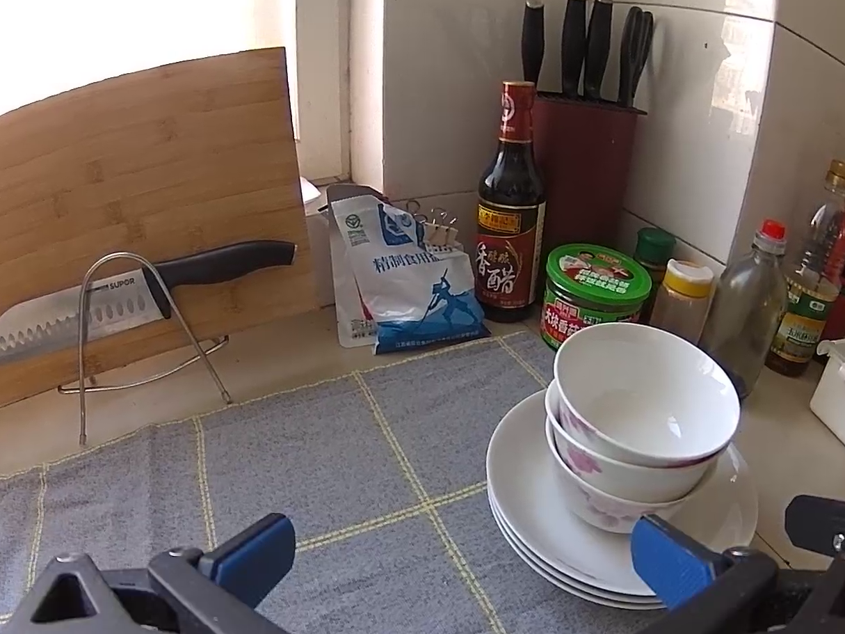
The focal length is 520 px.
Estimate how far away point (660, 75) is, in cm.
44.3
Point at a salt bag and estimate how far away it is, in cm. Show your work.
Location: (417, 284)
Opposite edges: (391, 205), (434, 342)
Span in pixels = sqrt((434 - 391)^2 + (342 - 205)^2) = 144 px
True span: about 13.9 cm
Depth = focal length * true span / span in pixels = 520 * 13.9 / 144 = 50.2 cm
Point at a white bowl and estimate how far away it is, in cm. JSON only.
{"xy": [641, 394], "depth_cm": 31.6}
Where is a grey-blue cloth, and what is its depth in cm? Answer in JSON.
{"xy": [374, 461], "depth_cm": 38.3}
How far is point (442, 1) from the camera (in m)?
0.41
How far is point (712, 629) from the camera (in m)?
0.07
